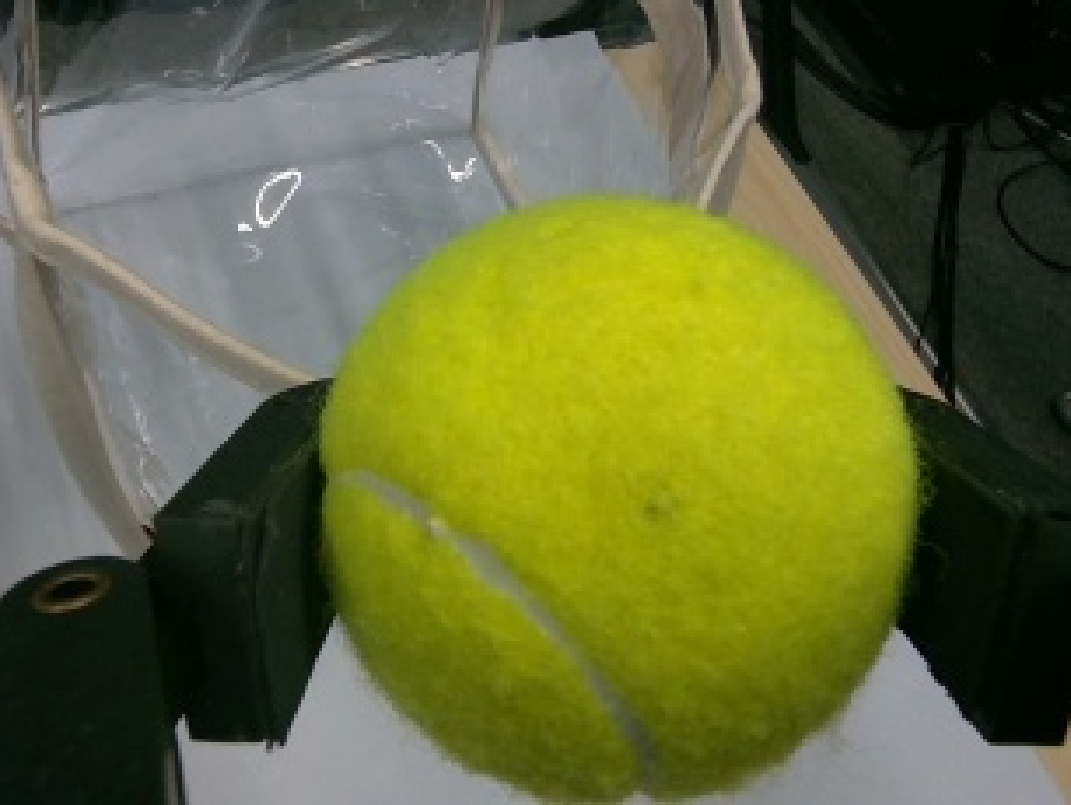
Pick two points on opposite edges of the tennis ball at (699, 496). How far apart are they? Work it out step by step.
True size ~ 5.9 cm
Opposite edges: (327, 496), (915, 496)
Apparent size = 915 - 327 = 588 px
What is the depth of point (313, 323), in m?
0.389
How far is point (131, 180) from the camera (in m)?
0.400
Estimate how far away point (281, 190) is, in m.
0.421
